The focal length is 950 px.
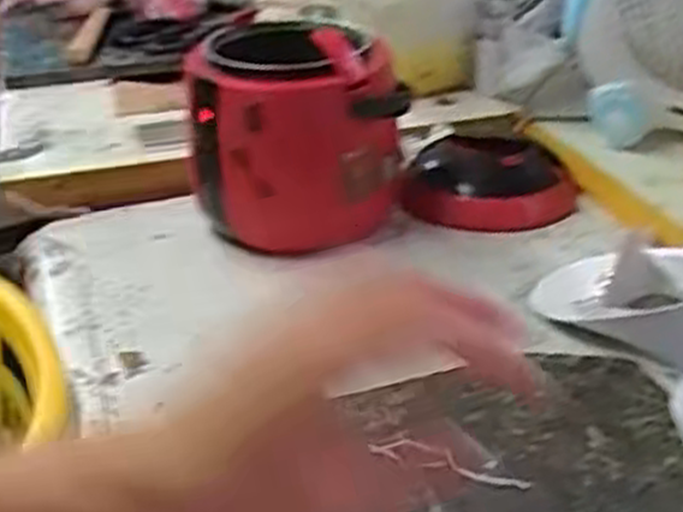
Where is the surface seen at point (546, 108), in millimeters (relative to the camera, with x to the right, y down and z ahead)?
(211, -151, 978)

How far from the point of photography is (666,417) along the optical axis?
0.581 metres

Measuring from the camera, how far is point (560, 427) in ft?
1.912

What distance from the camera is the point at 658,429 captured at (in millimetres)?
576

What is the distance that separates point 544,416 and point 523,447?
36mm

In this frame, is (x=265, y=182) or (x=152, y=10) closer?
(x=265, y=182)

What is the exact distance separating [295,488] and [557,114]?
2.523 ft

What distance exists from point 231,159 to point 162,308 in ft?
0.446

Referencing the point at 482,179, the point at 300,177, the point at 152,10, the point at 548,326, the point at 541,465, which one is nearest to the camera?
the point at 541,465

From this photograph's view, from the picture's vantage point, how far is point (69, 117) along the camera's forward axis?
1.024m

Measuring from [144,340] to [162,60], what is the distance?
19.40 inches

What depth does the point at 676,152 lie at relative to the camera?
0.913 metres

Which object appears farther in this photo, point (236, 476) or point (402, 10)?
point (402, 10)

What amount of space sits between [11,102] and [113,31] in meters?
0.182

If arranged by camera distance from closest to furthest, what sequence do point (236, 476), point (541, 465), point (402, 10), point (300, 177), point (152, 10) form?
point (236, 476) → point (541, 465) → point (300, 177) → point (402, 10) → point (152, 10)

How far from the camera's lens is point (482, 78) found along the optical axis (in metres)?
1.021

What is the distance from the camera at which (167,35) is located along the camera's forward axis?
113.9cm

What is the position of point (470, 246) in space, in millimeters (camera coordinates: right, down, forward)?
(111, -8, 813)

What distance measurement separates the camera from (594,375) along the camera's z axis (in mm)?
622

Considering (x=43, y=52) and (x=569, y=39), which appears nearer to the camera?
(x=569, y=39)

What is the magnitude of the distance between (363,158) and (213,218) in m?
0.159

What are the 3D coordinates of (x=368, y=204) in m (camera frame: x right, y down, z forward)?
(0.023, -0.043, 0.797)

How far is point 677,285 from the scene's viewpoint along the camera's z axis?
729 mm
